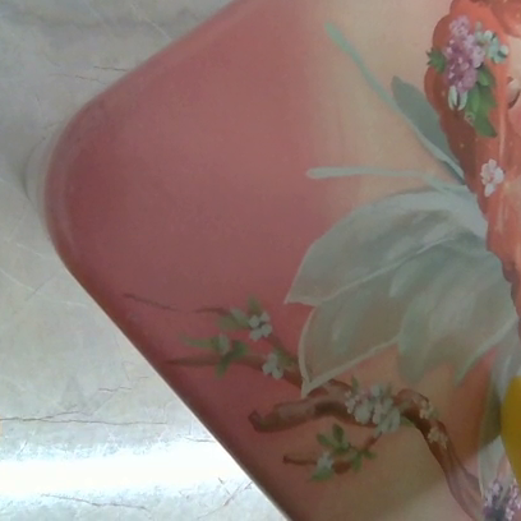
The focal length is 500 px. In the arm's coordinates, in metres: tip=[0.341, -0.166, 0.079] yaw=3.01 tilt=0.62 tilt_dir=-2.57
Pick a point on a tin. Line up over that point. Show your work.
Tin: at (226, 201)
Where the gripper would land: (247, 405)
Error right in the image: about -0.012 m
Error up in the image: about 0.039 m
Image right, in the arm's axes = (cos(yaw), sin(yaw)) = (cos(3.01), sin(3.01)) = (-0.991, 0.131)
Image up, in the arm's axes = (-sin(yaw), cos(yaw)) = (-0.131, -0.991)
Move = error right * image right + error up * image up = -0.012 * (-0.991, 0.131) + 0.039 * (-0.131, -0.991) = (0.007, -0.040) m
Goal = tip + move = (0.341, -0.166) + (0.007, -0.040) = (0.348, -0.206) m
Distance to move = sqrt(0.007^2 + (-0.040)^2) = 0.041 m
Lined up to begin with (within 0.02 m)? 0.041 >= 0.02, so no
